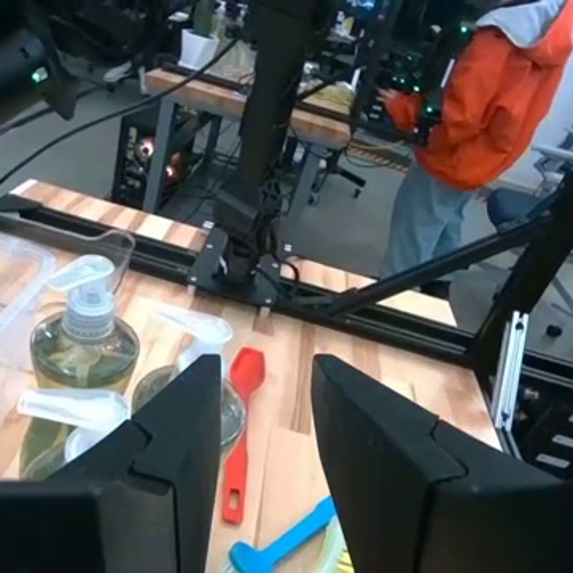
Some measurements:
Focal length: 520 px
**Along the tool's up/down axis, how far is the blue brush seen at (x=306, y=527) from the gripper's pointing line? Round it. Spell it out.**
down: thirty centimetres

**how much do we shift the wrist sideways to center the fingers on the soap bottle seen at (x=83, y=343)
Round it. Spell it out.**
left: nine centimetres

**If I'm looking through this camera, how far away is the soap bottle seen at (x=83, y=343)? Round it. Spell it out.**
twenty-eight centimetres

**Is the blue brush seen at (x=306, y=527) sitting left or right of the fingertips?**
right

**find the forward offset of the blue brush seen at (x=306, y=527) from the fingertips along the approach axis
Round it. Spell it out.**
twenty-six centimetres

